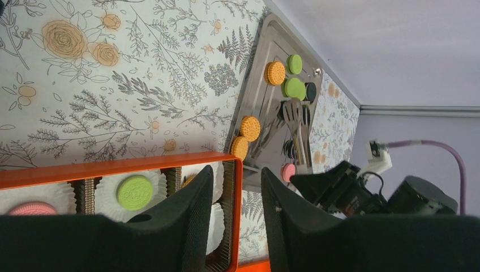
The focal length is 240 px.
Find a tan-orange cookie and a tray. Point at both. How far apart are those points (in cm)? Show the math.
Tan-orange cookie: at (251, 124), depth ≈ 46.2 cm
Tray: at (262, 97), depth ≈ 49.5 cm
Gap in the image plane ≈ 6.1 cm
Depth gap = 49.5 - 46.2 = 3.3 cm
Straight-line distance = √(gap in the image plane² + depth gap²) = √(6.1² + 3.3²) = 6.9 cm
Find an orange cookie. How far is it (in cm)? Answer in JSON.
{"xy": [240, 143], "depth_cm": 43.3}
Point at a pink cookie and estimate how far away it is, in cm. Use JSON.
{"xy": [32, 208], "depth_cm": 24.3}
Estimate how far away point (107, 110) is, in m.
0.294
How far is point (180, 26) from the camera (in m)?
0.351
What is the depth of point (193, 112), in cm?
38.1
